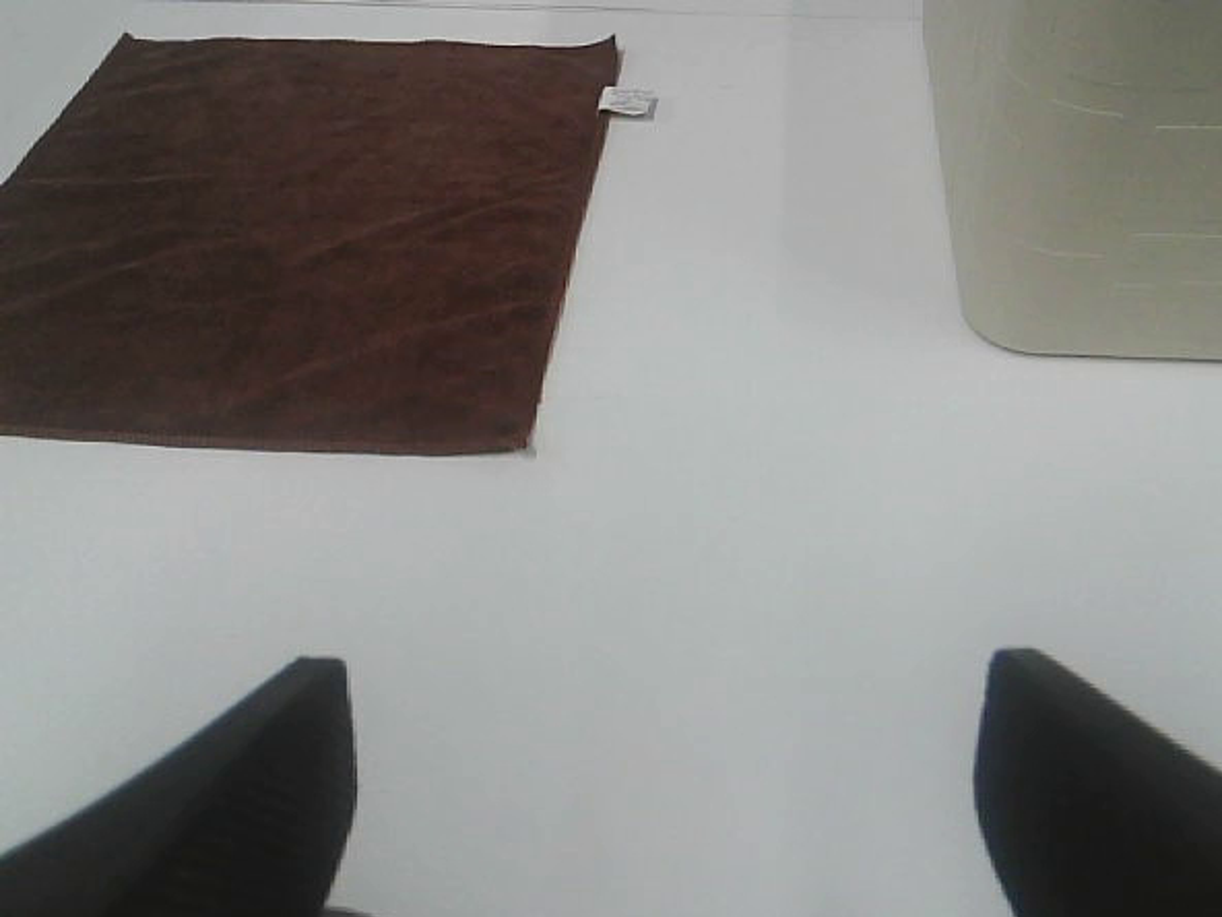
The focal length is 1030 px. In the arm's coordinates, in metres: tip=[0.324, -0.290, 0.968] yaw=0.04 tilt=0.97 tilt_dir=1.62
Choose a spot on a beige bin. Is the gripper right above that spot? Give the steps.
Beige bin: at (1130, 143)
Where the gripper would land: below the picture
Offset right in the picture ≈ 0.173 m
Offset up in the picture ≈ 0.262 m
Picture right, in the arm's axes = (cos(yaw), sin(yaw)) = (cos(0.04), sin(0.04)) = (0.999, 0.040)
Picture up, in the arm's axes = (-sin(yaw), cos(yaw)) = (-0.040, 0.999)
Move = offset right × picture right + offset up × picture up = 0.173 × (0.999, 0.040) + 0.262 × (-0.040, 0.999) = (0.162, 0.269) m
New position = tip + move = (0.324, -0.290) + (0.162, 0.269) = (0.486, -0.021) m
Distance to move = √(0.162² + 0.269²) = 0.314 m
Lined up (within 0.02 m)? 0.314 ≥ 0.02, so no
